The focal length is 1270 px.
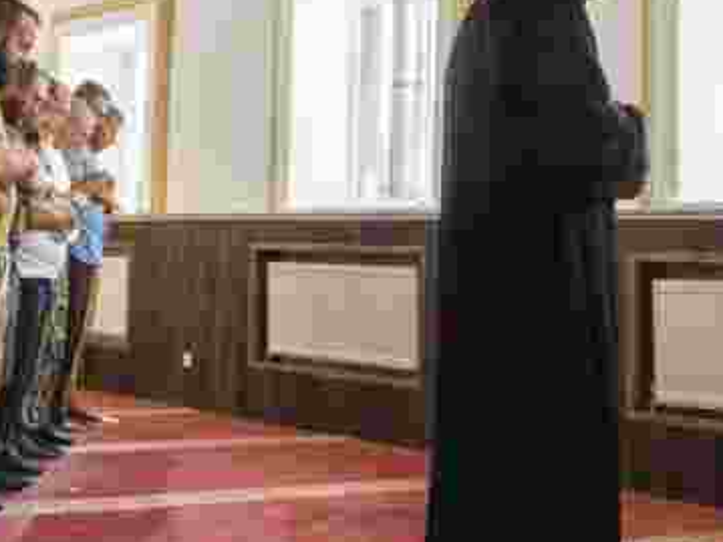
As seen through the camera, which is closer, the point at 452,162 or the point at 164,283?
the point at 452,162

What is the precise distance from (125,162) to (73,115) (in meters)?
2.92

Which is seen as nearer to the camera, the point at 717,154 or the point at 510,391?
the point at 510,391

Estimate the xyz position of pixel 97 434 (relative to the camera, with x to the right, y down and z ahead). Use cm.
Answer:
(-140, 88, 666)

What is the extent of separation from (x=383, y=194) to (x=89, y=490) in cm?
324

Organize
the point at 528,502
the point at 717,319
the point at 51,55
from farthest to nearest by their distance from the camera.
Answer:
the point at 51,55
the point at 717,319
the point at 528,502

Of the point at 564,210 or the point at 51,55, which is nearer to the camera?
the point at 564,210

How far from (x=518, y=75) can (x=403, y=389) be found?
4521mm

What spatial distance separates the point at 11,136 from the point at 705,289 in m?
2.91

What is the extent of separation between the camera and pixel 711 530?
502 cm

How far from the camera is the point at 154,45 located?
8734 millimetres

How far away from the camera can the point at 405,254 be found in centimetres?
687

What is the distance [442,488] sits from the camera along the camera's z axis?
2.46 meters

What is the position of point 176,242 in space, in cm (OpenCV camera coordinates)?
(-121, -19, 828)

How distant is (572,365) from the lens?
2398 mm

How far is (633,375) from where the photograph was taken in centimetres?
580

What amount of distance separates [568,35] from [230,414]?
5723 millimetres

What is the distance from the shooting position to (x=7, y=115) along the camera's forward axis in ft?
14.6

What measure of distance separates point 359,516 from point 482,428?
2431 millimetres

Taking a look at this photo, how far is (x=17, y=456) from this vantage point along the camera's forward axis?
5.22 metres

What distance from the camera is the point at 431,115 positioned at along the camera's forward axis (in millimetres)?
7235

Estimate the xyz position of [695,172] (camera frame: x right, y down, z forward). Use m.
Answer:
(1.39, -0.42, 5.84)

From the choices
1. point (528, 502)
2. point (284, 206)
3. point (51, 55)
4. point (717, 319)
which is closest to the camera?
point (528, 502)
